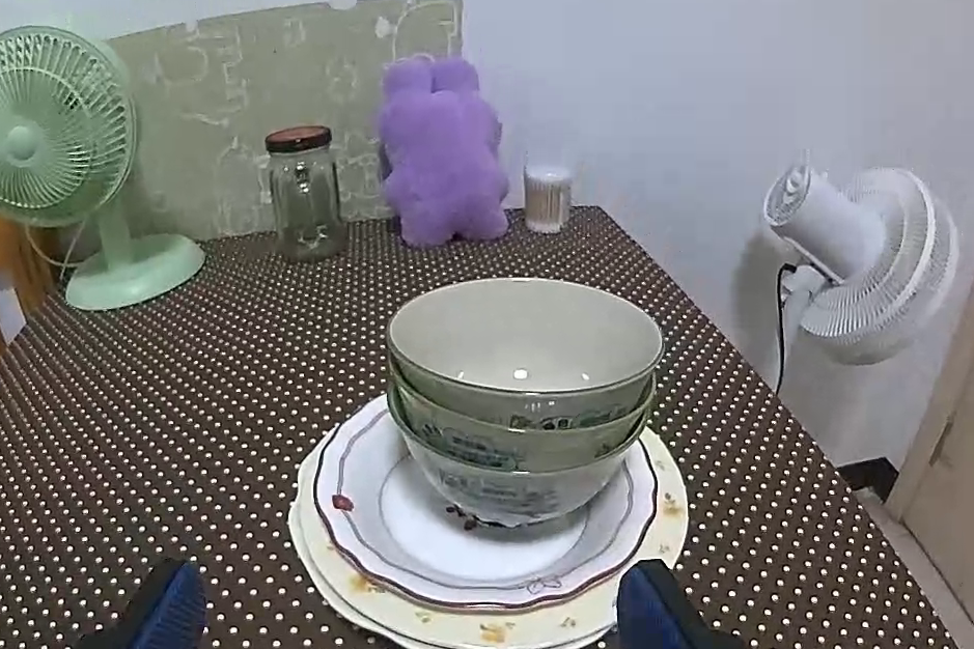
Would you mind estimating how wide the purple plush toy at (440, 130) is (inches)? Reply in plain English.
The purple plush toy at (440, 130) measures 4.8 inches across.
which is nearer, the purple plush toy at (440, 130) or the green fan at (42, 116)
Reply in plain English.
Between the green fan at (42, 116) and the purple plush toy at (440, 130), the nearer to the camera turns out to be the green fan.
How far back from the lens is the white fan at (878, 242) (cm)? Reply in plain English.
From where the picture was taken, the white fan at (878, 242) is about 64.0 centimetres away.
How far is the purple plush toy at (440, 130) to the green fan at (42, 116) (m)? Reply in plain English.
The distance from the purple plush toy at (440, 130) to the green fan at (42, 116) is 0.409 metres.
